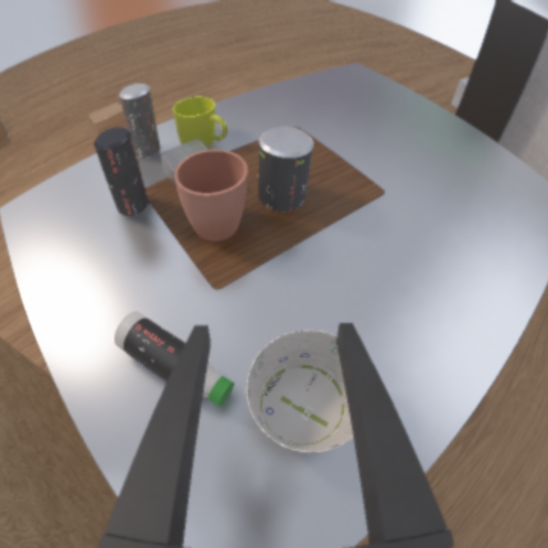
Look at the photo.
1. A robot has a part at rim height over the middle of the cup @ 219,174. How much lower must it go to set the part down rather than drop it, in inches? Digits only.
3.7
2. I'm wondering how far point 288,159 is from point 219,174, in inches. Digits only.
4.0
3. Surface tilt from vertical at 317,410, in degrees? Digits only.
90
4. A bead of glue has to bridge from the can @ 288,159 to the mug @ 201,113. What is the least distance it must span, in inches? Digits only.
4.9
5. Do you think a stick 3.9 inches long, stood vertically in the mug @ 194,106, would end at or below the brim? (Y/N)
N
